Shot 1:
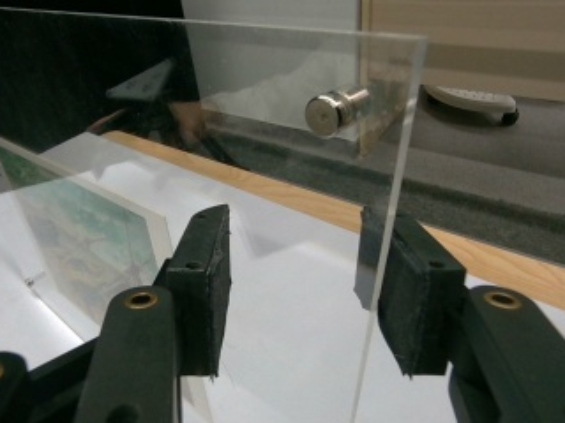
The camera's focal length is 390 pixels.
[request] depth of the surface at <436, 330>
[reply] 76 millimetres
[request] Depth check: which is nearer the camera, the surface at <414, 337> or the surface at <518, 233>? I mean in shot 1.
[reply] the surface at <414, 337>
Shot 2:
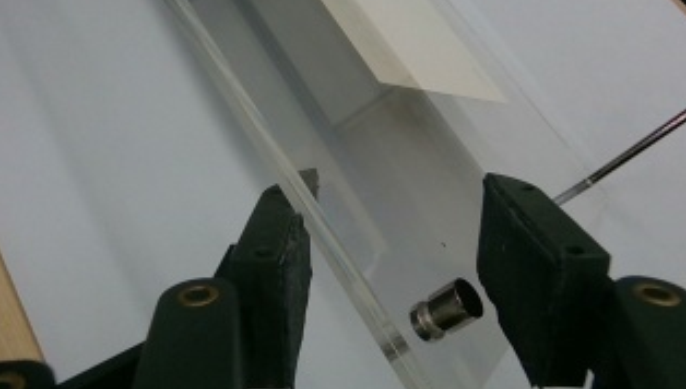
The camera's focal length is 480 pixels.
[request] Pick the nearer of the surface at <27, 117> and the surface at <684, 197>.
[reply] the surface at <27, 117>
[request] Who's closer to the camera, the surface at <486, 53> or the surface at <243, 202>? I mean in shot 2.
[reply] the surface at <243, 202>
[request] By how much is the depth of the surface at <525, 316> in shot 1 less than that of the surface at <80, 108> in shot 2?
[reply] 149 millimetres
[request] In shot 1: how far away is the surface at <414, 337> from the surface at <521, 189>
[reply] 1475 millimetres
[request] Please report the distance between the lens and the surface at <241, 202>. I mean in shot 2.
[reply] 213 millimetres
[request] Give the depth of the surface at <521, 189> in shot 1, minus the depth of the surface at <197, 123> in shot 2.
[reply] 1102 millimetres
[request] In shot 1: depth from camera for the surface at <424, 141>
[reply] 1604 millimetres
